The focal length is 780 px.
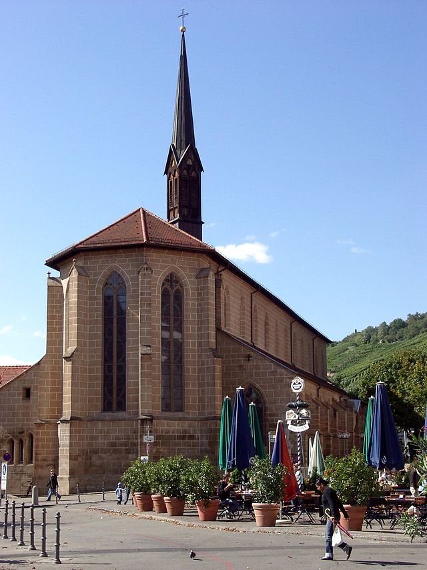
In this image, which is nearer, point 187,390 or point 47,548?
point 47,548

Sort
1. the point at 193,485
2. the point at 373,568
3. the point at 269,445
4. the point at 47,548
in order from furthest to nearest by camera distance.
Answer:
the point at 269,445
the point at 193,485
the point at 47,548
the point at 373,568

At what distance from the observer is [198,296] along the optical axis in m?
39.2

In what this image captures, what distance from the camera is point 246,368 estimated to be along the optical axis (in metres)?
39.6

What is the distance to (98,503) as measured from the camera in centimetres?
3127

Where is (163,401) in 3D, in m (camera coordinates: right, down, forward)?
(-2.39, 5.59, 37.78)

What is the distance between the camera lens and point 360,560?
14.7 meters

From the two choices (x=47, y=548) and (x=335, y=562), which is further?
(x=47, y=548)

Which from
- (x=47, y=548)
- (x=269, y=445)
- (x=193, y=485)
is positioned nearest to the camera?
(x=47, y=548)

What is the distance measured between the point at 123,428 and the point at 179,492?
13.1 meters

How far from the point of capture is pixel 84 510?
28422 mm

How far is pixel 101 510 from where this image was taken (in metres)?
27.8

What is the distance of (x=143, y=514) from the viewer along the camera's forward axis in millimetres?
25234

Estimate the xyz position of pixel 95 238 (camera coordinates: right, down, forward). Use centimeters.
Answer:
(-600, -237, 3972)

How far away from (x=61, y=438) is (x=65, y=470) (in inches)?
58.8

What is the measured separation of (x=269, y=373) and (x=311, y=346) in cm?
3191

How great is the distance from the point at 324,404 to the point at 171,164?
59.1ft

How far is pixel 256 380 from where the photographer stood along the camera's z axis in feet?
129

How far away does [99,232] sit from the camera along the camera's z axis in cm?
4031

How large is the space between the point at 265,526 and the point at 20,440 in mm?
22950

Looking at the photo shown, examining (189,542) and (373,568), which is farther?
(189,542)

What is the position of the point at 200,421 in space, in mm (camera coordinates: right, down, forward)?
(-627, 6595, 37812)

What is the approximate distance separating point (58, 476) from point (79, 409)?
3.20 metres
